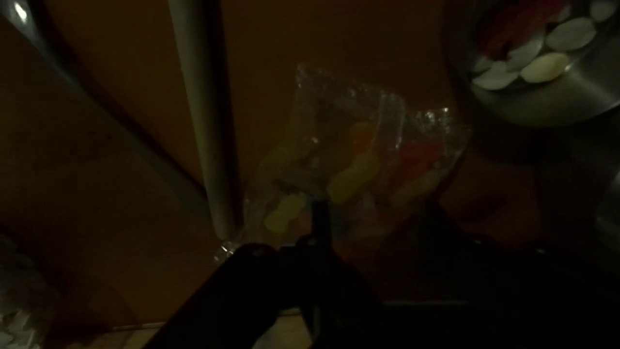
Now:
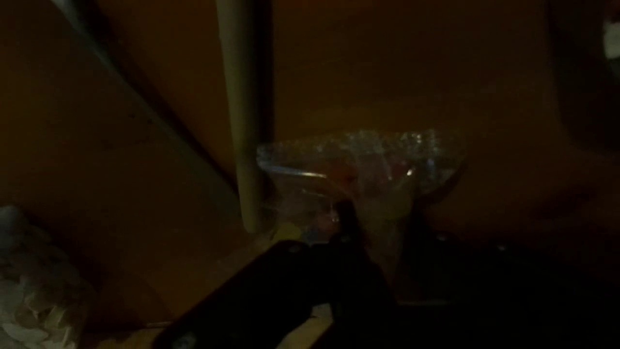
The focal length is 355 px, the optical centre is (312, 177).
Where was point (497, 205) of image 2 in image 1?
[426, 212]
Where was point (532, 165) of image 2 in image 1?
[451, 177]
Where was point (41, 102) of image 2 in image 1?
[10, 119]
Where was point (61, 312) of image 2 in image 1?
[26, 316]
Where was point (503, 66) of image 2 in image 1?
[418, 95]
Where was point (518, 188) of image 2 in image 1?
[442, 197]
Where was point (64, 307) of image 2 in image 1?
[29, 311]
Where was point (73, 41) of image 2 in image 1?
[42, 66]
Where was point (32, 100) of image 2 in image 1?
[1, 117]
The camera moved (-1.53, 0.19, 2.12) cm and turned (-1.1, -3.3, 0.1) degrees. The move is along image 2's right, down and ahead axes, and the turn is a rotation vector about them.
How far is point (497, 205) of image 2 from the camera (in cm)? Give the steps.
In image 1: (426, 212)
Lens distortion: small
With the camera's turn undone = (426, 212) rotated by (1.1, 3.3, -0.1) degrees = (449, 206)
Parallax in x = 449 - 497 = -48 px
Pixels from centre = 449 - 312 = 137 px
Depth = (focal length · move right - pixels from centre · move ahead) / parallax = (355 · (-1.53) - 137 · 2.12) / (-48) = (-543.15 - 290.44) / (-48) = -833.59 / (-48) = 17.4 cm
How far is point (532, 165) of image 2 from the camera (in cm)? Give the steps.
In image 1: (451, 177)
Lens distortion: small
With the camera's turn undone = (451, 177) rotated by (1.1, 3.3, -0.1) degrees = (475, 170)
Parallax in x = 475 - 532 = -57 px
Pixels from centre = 475 - 312 = 163 px
Depth = (focal length · move right - pixels from centre · move ahead) / parallax = (355 · (-1.53) - 163 · 2.12) / (-57) = (-543.15 - 345.56) / (-57) = -888.71 / (-57) = 15.6 cm
